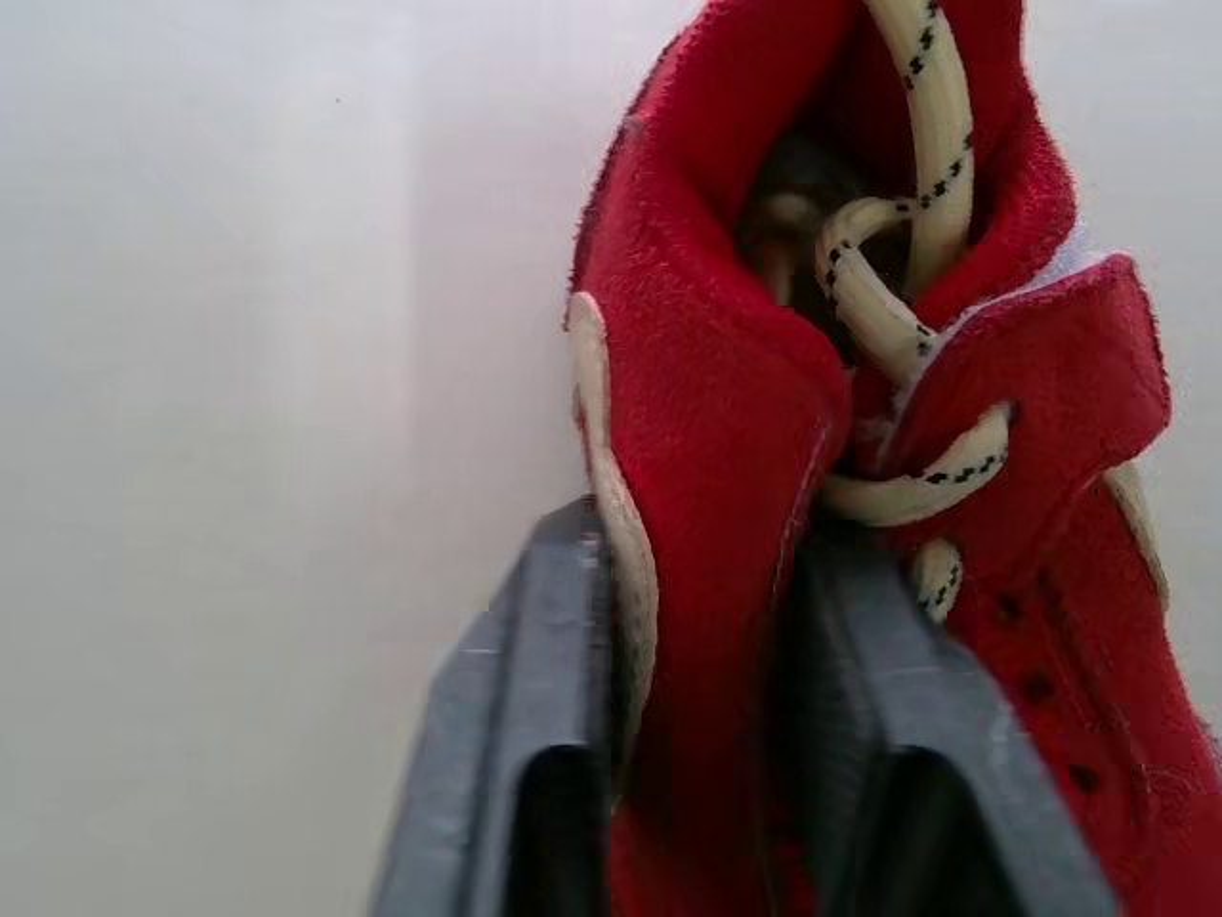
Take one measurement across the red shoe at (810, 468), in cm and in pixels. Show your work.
Physical size: about 6.0 cm
Opposite edges: (595, 485), (1149, 442)
Apparent size = sqrt((1149 - 595)^2 + (485 - 442)^2) = 556 px
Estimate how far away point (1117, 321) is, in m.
0.07
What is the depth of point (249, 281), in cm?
11.0
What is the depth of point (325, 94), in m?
0.12
